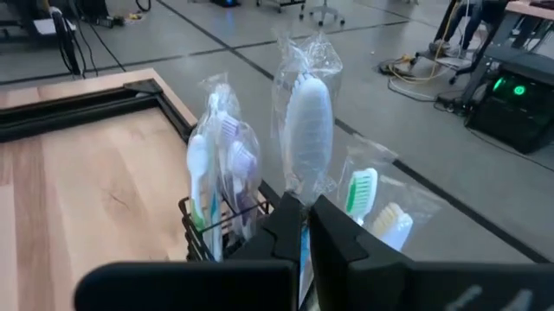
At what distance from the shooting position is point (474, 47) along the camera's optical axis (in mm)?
3105

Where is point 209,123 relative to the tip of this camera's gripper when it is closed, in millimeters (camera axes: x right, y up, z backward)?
(-52, 38, -63)

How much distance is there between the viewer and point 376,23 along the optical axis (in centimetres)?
432.0

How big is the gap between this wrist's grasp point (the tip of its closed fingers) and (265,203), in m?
0.146

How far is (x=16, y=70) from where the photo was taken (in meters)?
2.224

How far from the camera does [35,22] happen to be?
257.9 cm

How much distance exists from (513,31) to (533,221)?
162.5 centimetres

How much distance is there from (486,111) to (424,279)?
2.707 m

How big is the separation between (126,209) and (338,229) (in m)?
0.354

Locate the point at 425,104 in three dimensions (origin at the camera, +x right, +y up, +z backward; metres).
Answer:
(1.317, 0.454, -2.480)

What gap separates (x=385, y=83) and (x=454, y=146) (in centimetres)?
101.0

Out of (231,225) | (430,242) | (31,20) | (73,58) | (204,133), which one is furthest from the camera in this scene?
(31,20)

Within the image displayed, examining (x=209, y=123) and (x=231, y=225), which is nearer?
(x=209, y=123)

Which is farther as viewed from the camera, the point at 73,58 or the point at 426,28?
the point at 426,28

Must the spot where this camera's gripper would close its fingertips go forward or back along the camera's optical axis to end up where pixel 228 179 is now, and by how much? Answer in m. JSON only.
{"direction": "forward", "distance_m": 0.099}

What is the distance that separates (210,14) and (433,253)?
4.102m

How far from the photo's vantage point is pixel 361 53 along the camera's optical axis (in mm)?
3350

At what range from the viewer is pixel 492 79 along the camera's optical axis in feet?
7.042

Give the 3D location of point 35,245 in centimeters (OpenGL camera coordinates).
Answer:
(-26.7, -10.0, -30.9)

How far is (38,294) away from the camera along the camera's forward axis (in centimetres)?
27.2

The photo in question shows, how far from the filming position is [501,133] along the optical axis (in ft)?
6.969

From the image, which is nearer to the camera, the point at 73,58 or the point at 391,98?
the point at 73,58

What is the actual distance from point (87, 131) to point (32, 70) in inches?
98.78

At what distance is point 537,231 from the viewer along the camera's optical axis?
1469 mm

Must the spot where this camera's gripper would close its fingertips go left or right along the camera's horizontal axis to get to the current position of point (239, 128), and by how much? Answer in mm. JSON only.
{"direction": "left", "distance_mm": 33}

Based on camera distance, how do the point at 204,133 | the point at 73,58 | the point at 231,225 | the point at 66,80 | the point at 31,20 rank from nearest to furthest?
the point at 204,133
the point at 231,225
the point at 73,58
the point at 66,80
the point at 31,20

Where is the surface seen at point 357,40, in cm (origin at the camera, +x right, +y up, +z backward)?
(106.2, 153.9, -371.0)
